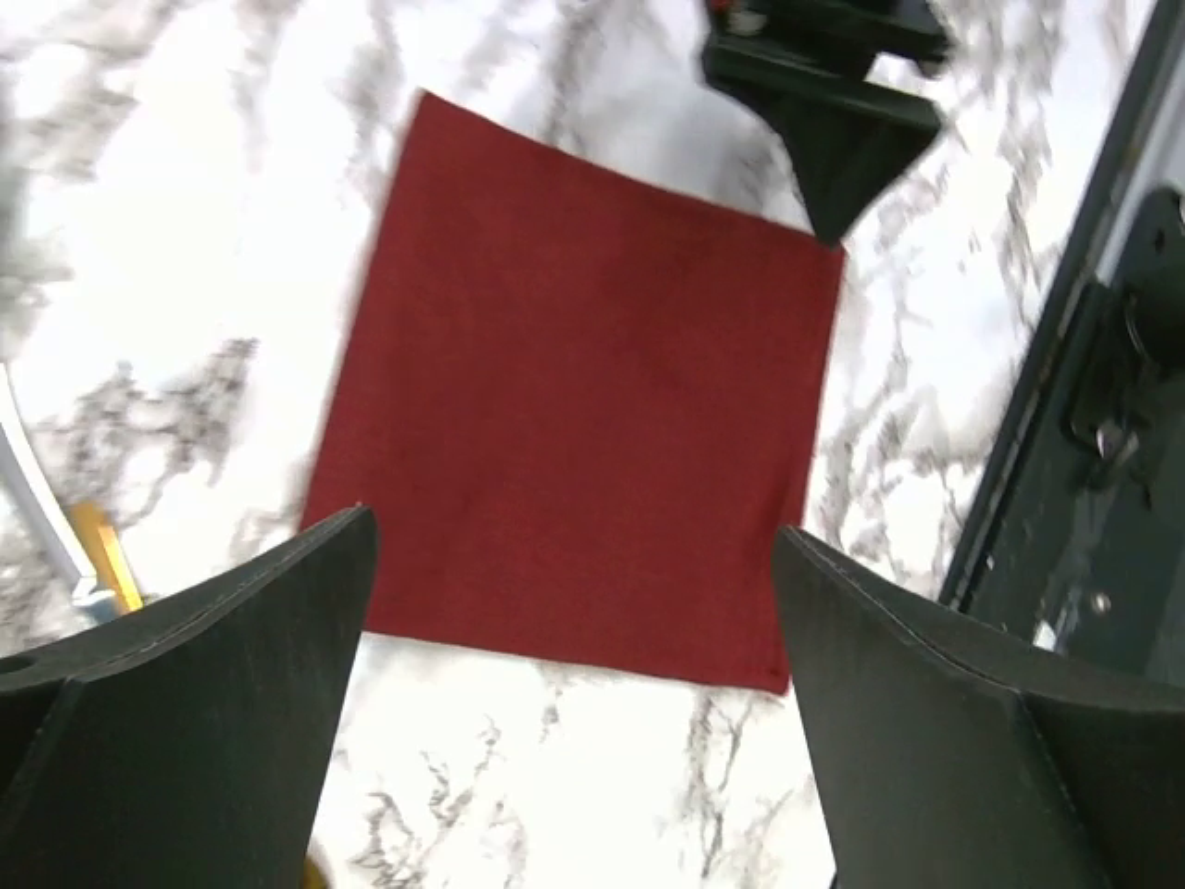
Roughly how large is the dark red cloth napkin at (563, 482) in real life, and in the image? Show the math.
Real span ≈ 25.0 cm
Endpoints: (537, 655), (612, 172)
Apparent span = √((612 - 537)² + (655 - 172)²) = 489 px
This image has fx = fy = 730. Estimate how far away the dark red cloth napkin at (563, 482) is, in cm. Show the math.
Depth = focal length · real span / apparent span = 730 · 25.0 / 489 = 37.3 cm
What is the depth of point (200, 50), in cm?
34.5
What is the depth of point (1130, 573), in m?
0.436
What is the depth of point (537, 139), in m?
0.381
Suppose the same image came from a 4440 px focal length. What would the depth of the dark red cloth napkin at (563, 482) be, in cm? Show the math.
Depth = focal length · real span / apparent span = 4440 · 25.0 / 489 = 227.0 cm
